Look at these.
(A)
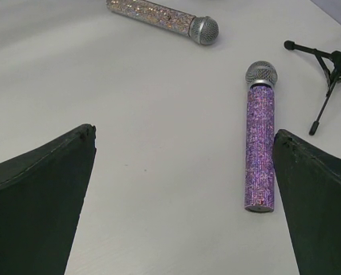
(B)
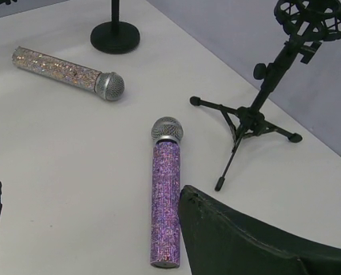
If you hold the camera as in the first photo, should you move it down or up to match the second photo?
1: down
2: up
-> 2: up
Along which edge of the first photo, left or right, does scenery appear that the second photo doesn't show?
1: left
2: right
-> 1: left
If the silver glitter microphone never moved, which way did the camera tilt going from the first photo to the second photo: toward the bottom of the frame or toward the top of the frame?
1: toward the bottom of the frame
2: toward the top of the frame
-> 2: toward the top of the frame
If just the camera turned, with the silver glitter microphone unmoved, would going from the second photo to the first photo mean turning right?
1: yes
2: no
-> 2: no
